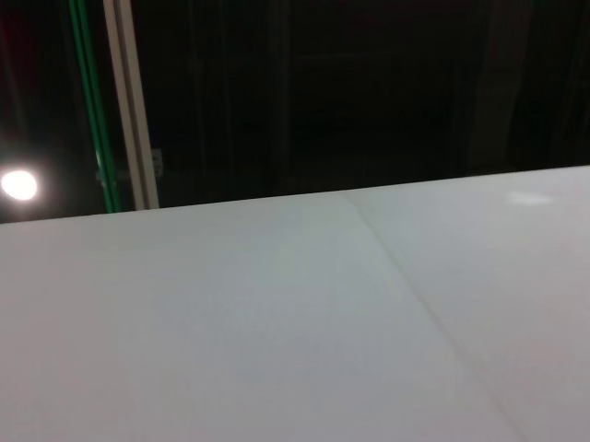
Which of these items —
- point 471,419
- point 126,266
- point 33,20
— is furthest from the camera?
point 33,20

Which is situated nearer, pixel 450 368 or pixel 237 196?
pixel 450 368

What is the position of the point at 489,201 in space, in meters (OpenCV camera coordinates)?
(0.414, -0.047, 1.238)

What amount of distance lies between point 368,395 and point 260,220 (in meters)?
0.52

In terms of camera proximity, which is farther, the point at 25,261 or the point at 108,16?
the point at 108,16

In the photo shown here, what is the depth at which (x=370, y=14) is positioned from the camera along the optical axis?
9.271ft

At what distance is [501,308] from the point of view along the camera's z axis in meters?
0.88

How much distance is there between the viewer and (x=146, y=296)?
90.9 cm

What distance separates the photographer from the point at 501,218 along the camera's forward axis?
1.17m

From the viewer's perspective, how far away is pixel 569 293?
3.028 ft

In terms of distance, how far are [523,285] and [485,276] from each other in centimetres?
6.1

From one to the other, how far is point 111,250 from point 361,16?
219.0 centimetres

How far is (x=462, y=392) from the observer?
2.366 ft

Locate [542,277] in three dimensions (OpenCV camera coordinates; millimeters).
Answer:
(414, 95, 966)

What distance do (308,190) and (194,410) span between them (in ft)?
8.54

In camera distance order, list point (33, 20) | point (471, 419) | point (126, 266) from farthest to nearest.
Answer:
1. point (33, 20)
2. point (126, 266)
3. point (471, 419)

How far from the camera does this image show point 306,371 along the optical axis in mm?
756

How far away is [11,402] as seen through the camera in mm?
708

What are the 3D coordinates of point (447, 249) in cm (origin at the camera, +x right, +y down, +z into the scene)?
(27.4, 5.0, 104.9)

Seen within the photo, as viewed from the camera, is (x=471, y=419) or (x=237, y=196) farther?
(x=237, y=196)

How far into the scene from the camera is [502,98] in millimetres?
3194

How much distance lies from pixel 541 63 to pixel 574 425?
2.89 m

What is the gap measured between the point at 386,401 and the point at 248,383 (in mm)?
180
